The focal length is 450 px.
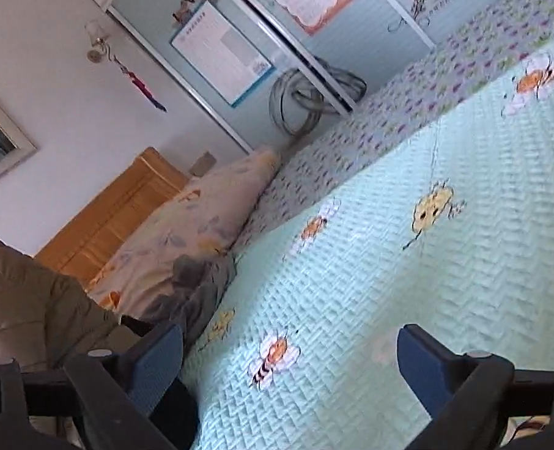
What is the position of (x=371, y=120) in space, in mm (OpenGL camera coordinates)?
(322, 356, -1511)

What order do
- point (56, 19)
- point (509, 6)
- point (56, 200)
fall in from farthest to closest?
1. point (56, 19)
2. point (56, 200)
3. point (509, 6)

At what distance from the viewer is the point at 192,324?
1173mm

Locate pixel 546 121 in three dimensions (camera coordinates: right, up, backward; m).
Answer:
(0.411, 0.158, -0.599)

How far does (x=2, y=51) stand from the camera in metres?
2.139

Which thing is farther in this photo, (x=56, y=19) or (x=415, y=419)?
(x=56, y=19)

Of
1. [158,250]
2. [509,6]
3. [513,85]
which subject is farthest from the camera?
[158,250]

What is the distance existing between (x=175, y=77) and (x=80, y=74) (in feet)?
2.436

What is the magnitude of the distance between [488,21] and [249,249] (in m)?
1.089

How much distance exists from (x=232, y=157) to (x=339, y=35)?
1.062 m

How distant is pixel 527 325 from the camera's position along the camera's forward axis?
0.381m

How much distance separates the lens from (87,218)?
195.0 centimetres

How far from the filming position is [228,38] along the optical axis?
2.781m

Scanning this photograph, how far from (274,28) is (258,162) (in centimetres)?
114.3

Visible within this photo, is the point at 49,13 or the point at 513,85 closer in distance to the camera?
the point at 513,85

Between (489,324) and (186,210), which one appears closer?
(489,324)

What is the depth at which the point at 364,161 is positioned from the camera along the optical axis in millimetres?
1222

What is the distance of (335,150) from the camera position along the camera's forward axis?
159.3cm

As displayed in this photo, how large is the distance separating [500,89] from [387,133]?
0.438 m

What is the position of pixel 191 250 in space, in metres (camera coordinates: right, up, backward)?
(-0.290, -0.087, -1.523)

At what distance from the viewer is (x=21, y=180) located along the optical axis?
196.9 centimetres

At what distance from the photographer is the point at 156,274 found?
143.6cm

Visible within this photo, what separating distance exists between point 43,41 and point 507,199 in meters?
2.735
